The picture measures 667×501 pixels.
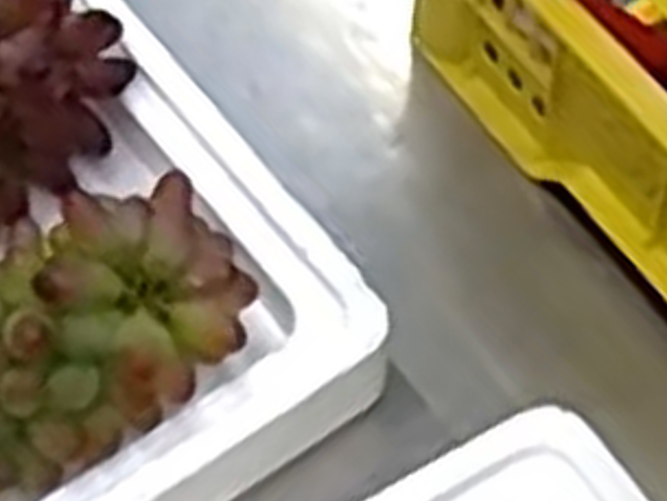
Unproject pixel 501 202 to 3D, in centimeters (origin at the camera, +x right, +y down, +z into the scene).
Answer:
(6.8, -1.9, 69.0)

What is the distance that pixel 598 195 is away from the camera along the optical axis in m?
0.666

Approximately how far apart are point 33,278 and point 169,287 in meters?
0.045

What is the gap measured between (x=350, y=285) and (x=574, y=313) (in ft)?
0.340

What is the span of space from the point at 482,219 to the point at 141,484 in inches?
7.64

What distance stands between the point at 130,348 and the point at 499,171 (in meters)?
0.207

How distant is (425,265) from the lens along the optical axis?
0.686 metres

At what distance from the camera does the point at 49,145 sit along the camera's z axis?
651mm

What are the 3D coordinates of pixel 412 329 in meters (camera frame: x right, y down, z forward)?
(0.031, 0.031, 0.673)

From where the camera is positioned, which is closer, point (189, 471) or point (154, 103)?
point (189, 471)

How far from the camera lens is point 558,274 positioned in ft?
2.213

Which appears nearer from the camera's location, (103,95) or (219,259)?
(219,259)

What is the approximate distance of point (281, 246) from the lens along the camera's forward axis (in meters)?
0.621

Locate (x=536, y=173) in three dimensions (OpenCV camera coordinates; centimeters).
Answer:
(8.1, -3.1, 68.7)

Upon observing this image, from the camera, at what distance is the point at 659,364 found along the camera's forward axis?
25.80 inches

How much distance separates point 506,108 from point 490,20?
0.039m

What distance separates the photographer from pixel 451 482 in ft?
1.889

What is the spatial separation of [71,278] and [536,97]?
21.7cm

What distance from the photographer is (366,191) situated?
27.67 inches

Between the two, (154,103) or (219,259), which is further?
(154,103)

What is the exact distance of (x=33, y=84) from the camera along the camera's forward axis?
607mm
